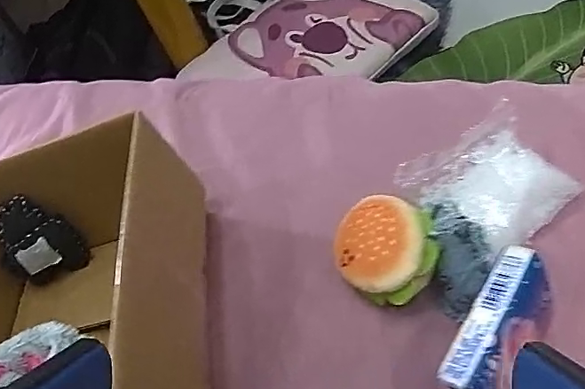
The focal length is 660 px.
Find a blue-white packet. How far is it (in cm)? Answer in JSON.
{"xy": [489, 333], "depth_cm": 26.0}
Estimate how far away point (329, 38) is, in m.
1.054
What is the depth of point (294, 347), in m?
0.336
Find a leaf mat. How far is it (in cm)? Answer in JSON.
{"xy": [557, 38], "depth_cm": 103.7}
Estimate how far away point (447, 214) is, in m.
0.318
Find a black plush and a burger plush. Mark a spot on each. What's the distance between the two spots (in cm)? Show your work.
Black plush: pixel (37, 245), depth ≈ 39.2 cm
Burger plush: pixel (383, 254), depth ≈ 31.6 cm
Offset in the image plane ≈ 20.7 cm
Depth offset = 39.2 - 31.6 = 7.6 cm
Distance = √(offset in the image plane² + depth offset²) = √(20.7² + 7.6²) = 22.1 cm
